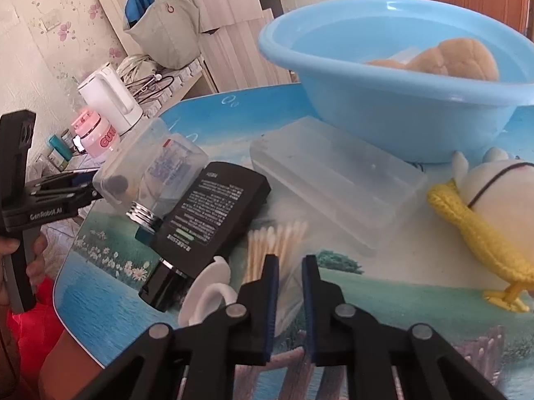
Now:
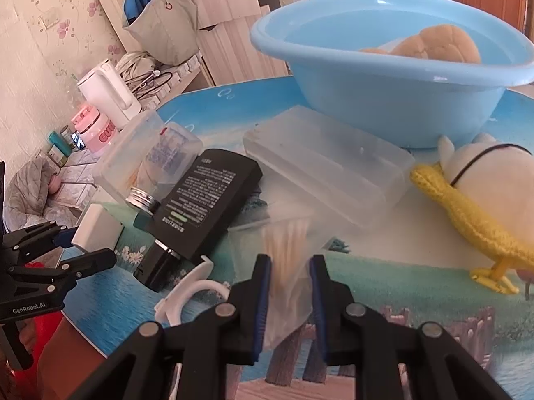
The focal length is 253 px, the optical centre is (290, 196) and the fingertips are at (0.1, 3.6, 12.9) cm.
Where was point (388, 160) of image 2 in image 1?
[400, 179]
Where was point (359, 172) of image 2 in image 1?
[370, 190]
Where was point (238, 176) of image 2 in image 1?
[246, 192]
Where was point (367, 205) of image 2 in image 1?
[379, 224]
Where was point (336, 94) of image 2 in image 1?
[349, 107]
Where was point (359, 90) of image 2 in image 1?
[375, 105]
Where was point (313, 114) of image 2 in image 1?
[322, 126]
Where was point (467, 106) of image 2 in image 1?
[481, 122]
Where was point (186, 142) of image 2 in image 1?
[190, 155]
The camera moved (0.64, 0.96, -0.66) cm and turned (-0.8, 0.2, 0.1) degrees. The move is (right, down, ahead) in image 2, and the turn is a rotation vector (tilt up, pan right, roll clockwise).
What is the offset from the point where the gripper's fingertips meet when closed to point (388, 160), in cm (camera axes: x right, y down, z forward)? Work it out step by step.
Match in image 1: (400, 179)
Lens distortion: small
Without the rotation = (400, 179) rotated by (0.8, -0.2, -0.1) degrees = (399, 175)
Disparity in y = 175 - 160 = 15 px
Pixels from centre = 175 - 196 = -21 px
Depth = (focal length · move down - pixels from centre · move ahead) / disparity = (253 · 0.96 - (-21) · (-0.66)) / 15 = (242.88 - 13.86) / 15 = 229.02 / 15 = 15.3 cm
Right of the camera ≈ 6.3 cm
Down from the camera ≈ -2.3 cm
Offset = (right, down, depth) - fingertips = (6.3, -2.3, 15.3) - (0.1, 3.6, 12.9) = (6.2, -5.9, 2.4) cm
Would closing now pinch that exact spot? no
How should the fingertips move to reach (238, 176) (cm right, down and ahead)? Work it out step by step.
Match in image 1: (246, 192)
Lens distortion: small
Without the rotation = (246, 192) rotated by (0.8, -0.2, -0.1) degrees = (245, 189)
Disparity in y = 189 - 176 = 13 px
Pixels from centre = 189 - 196 = -7 px
Depth = (focal length · move down - pixels from centre · move ahead) / disparity = (253 · 0.96 - (-7) · (-0.66)) / 13 = (242.88 - 4.62) / 13 = 238.26 / 13 = 18.3 cm
Right of the camera = (x - centre x) · depth / focal length = (238 - 290) · 18.3 / 253 = -3.8 cm
Down from the camera = (y - centre y) · depth / focal length = (176 - 196) · 18.3 / 253 = -1.4 cm
Offset = (right, down, depth) - fingertips = (-3.8, -1.4, 18.3) - (0.1, 3.6, 12.9) = (-3.9, -5.0, 5.4) cm
Would closing now pinch that exact spot? no
